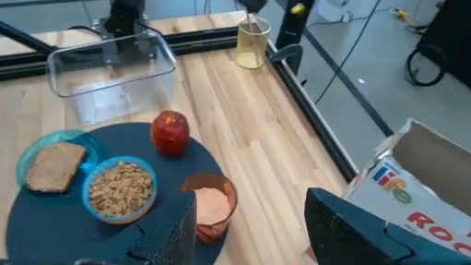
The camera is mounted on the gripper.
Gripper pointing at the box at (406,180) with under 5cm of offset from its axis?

No

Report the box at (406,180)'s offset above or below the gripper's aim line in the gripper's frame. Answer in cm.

down: 5

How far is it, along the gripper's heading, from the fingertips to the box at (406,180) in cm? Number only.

11

